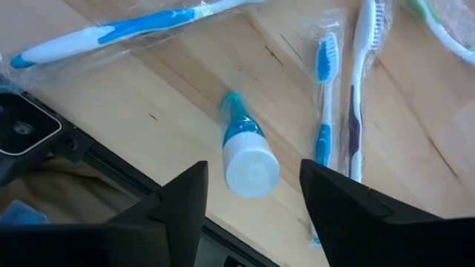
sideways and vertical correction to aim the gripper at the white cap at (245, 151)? 0.7 centimeters to the left; 1.4 centimeters up.
